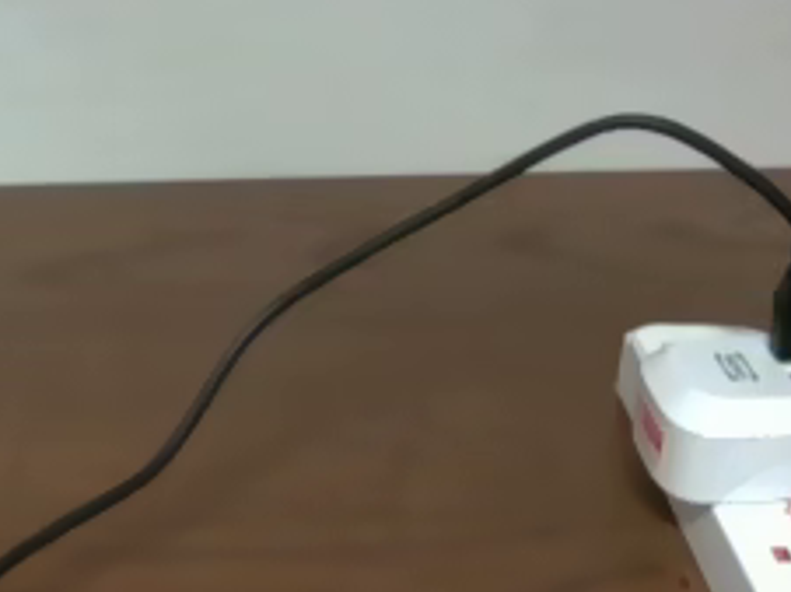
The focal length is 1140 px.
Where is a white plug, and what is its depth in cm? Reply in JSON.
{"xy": [754, 429], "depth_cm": 32.1}
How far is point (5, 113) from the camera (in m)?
0.611
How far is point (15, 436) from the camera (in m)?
0.427
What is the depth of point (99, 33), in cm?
58.7
